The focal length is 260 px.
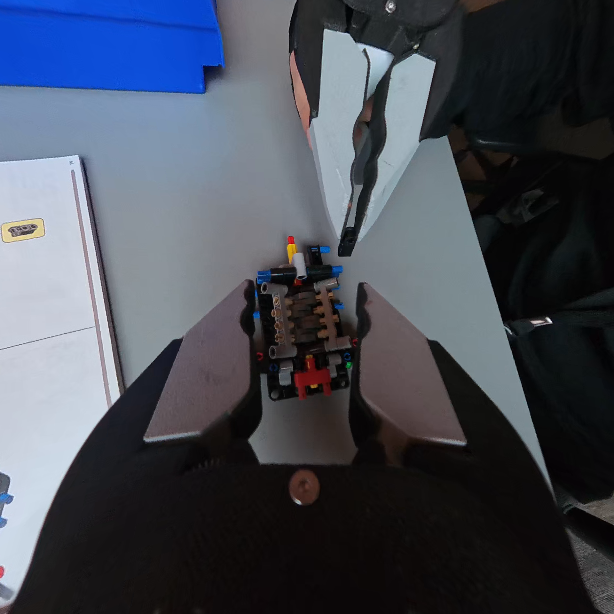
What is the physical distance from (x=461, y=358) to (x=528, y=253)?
0.556ft

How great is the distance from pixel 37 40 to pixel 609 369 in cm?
50.2

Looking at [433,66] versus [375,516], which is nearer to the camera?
[375,516]

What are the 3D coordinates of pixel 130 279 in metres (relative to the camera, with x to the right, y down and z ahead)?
(-0.122, -0.019, 0.179)

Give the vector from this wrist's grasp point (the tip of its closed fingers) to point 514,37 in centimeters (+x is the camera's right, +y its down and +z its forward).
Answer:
(20.0, -24.4, 9.5)

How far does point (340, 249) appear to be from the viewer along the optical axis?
16.5cm

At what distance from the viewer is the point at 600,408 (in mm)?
227

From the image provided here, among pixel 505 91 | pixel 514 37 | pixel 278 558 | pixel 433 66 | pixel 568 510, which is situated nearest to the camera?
pixel 278 558

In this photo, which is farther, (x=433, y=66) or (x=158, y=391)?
(x=433, y=66)

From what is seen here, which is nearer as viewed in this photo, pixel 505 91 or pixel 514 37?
pixel 514 37

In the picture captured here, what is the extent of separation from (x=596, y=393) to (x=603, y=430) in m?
0.032

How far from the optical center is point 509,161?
2.906ft

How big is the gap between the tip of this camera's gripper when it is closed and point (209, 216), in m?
0.107

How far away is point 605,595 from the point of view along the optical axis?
2.744 feet

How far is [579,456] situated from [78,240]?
1.563ft

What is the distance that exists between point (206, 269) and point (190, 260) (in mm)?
14

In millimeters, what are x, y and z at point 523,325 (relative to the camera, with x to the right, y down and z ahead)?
(217, 18, 258)

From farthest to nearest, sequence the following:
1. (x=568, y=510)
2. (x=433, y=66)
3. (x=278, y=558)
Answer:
(x=568, y=510) → (x=433, y=66) → (x=278, y=558)

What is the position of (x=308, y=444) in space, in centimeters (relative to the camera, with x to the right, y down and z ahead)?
(0.1, 9.2, 17.3)

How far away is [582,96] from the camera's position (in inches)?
10.52

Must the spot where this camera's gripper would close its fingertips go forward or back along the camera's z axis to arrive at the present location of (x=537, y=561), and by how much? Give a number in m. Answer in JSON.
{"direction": "back", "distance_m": 0.108}

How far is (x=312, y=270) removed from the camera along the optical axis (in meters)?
0.166

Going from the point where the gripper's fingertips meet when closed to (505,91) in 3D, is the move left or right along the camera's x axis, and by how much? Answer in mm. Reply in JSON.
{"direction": "right", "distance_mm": 211}

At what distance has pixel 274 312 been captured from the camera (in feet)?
0.528

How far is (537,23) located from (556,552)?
412 mm

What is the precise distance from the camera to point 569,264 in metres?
0.247

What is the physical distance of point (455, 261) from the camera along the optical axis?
0.778ft
